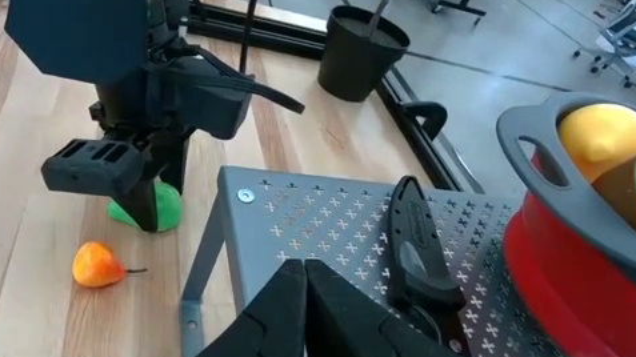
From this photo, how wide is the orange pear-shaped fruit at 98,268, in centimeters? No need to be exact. 3
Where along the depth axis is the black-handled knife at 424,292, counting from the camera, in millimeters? 197
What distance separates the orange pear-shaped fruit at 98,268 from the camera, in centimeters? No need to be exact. 30
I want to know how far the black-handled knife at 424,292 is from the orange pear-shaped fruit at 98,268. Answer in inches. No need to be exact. 8
